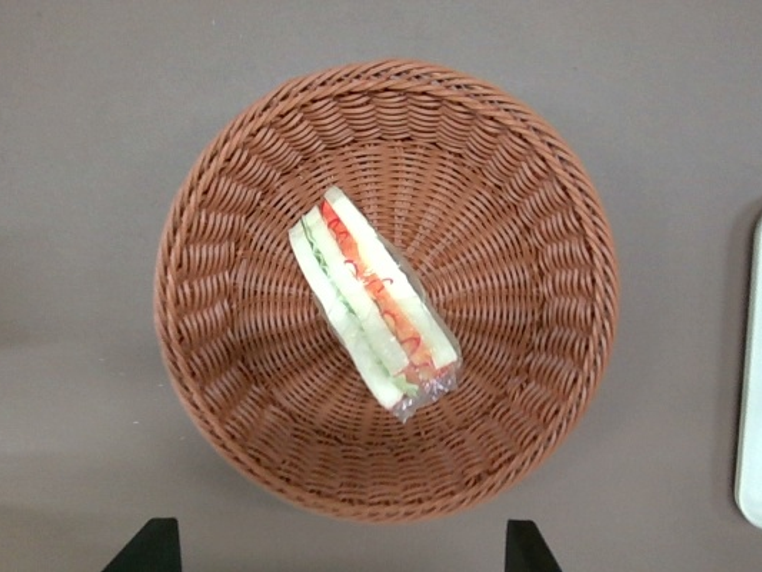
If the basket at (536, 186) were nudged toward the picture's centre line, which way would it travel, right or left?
Left
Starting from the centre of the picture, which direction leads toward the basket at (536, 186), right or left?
Right
